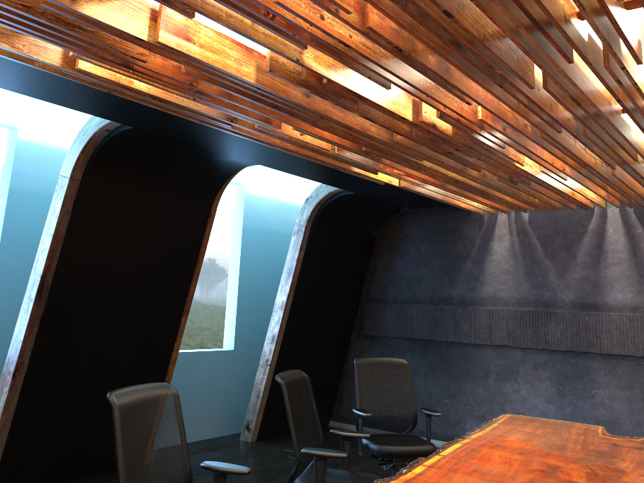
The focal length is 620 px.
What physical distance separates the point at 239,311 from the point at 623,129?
567 cm

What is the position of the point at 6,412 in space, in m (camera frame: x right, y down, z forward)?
(-2.64, 1.41, 5.42)

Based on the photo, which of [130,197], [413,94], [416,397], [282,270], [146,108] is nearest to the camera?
[413,94]

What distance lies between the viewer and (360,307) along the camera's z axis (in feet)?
30.4

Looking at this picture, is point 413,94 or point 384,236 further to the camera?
point 384,236

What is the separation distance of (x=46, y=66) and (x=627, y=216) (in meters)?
6.40

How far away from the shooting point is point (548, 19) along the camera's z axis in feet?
8.85

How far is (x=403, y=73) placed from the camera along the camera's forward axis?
3.33 m

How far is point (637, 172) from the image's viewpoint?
17.5 feet

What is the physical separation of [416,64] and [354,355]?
6601 millimetres

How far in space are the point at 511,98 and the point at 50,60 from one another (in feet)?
8.74

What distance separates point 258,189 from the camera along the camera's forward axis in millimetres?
8969

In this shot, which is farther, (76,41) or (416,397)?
(416,397)

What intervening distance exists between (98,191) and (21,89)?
1489 millimetres

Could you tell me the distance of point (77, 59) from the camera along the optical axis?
11.0ft

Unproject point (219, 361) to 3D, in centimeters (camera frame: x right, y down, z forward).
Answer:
(-133, 153, 831)

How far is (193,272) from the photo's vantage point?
260 inches

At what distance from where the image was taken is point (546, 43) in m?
2.91

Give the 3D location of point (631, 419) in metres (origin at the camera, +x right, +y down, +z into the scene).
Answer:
(3.33, 1.89, 7.09)

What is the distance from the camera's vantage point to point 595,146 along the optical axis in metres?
4.74

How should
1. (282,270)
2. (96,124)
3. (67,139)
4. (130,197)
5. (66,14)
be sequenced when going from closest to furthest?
(66,14) < (96,124) < (130,197) < (67,139) < (282,270)

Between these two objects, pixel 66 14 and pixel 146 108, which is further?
pixel 146 108

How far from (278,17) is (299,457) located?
2787 mm
